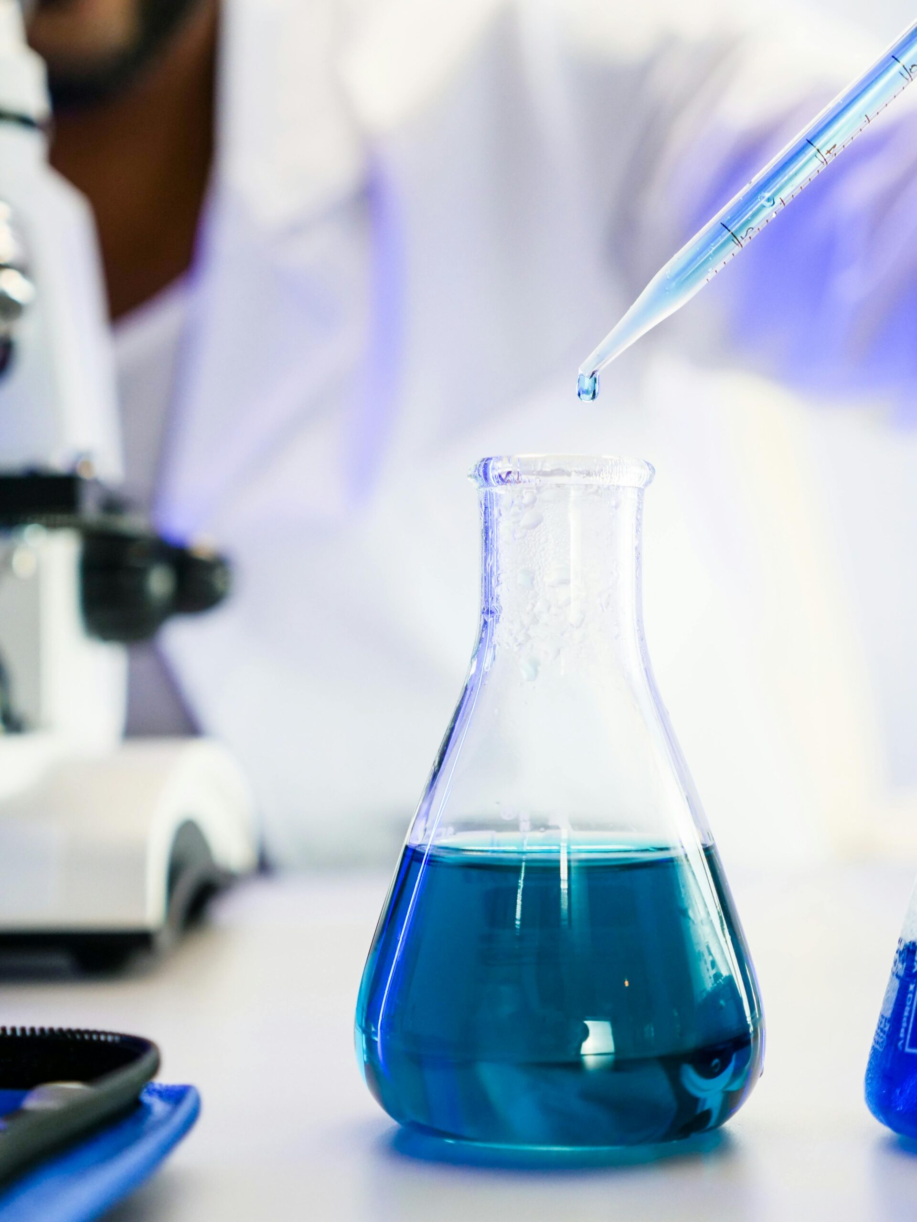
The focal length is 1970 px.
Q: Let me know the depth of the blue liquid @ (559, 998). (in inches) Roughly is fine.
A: 16 inches
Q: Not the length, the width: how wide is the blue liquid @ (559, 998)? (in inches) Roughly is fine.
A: 3 inches
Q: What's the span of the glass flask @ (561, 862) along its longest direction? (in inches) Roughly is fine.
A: 6 inches
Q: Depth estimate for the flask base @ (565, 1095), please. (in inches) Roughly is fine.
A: 15 inches
